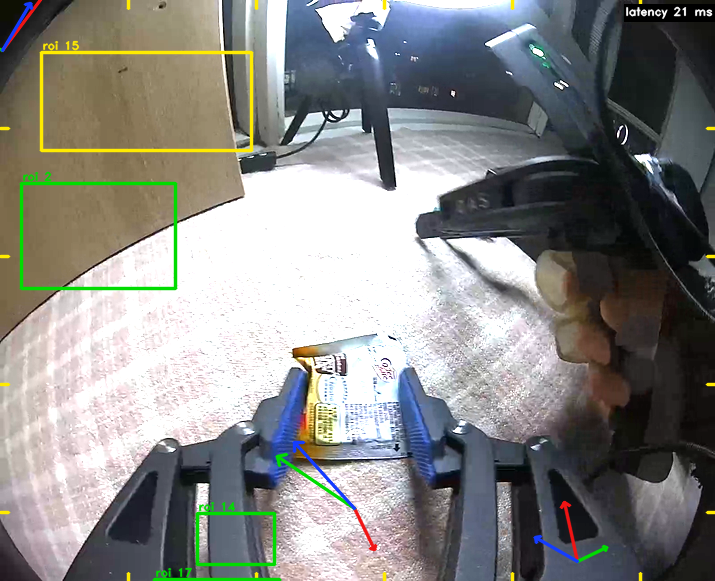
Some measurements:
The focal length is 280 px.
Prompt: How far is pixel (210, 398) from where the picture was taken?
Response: 11.3 centimetres

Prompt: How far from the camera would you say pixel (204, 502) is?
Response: 8.1 centimetres

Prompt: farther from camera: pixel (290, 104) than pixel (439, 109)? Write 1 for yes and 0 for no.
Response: 0

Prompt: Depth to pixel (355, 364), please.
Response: 12.2 centimetres

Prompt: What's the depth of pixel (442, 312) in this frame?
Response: 15.5 centimetres

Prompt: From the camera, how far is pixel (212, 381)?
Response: 11.8 centimetres

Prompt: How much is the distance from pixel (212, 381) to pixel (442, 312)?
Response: 13.0 centimetres

